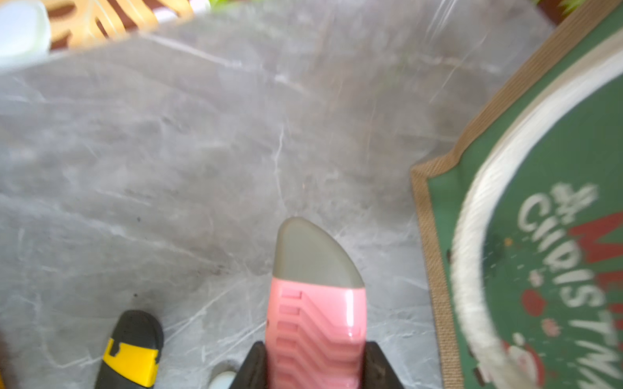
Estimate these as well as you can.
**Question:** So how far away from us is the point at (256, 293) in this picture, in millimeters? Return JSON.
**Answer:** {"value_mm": 228}

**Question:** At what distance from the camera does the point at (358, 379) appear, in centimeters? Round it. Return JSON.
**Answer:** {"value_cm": 8}

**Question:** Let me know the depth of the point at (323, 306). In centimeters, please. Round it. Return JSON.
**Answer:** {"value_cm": 8}

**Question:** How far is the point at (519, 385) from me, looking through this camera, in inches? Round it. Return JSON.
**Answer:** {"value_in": 4}

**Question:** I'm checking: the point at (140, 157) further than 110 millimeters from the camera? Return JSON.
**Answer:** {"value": true}

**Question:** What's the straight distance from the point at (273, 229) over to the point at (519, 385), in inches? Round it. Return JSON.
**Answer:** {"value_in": 8}

